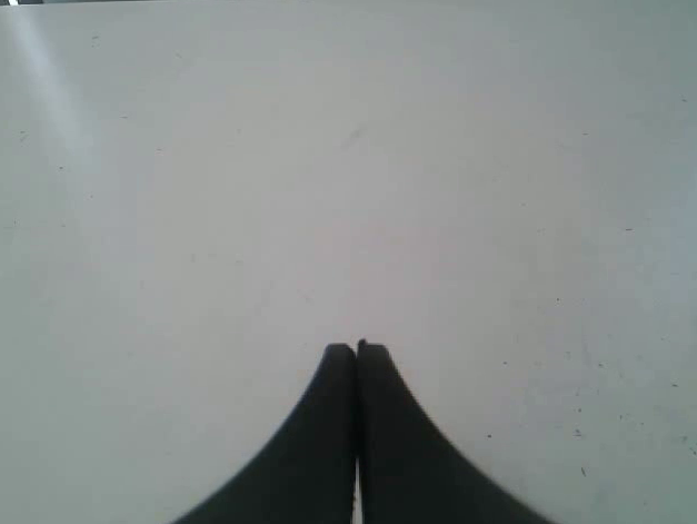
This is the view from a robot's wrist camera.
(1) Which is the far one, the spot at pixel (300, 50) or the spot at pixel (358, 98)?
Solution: spot at pixel (300, 50)
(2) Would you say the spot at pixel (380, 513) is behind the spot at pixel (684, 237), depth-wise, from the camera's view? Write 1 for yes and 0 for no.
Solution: 0
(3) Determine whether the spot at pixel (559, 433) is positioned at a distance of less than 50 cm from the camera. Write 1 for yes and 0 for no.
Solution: 1
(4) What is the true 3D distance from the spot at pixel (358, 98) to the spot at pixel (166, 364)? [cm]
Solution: 29.8
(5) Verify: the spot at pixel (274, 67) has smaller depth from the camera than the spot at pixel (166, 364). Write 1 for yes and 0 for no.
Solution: 0
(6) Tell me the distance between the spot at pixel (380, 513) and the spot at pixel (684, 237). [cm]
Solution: 34.1
